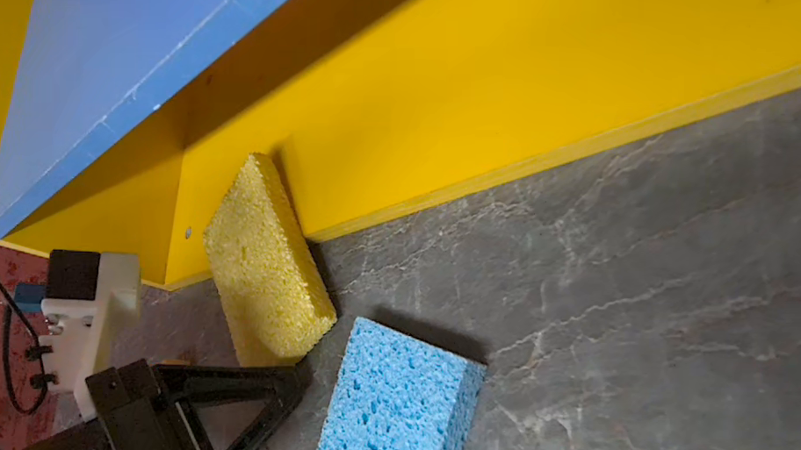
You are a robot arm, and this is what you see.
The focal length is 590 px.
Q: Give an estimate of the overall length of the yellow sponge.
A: 127 mm.
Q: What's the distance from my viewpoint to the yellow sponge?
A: 352 mm.
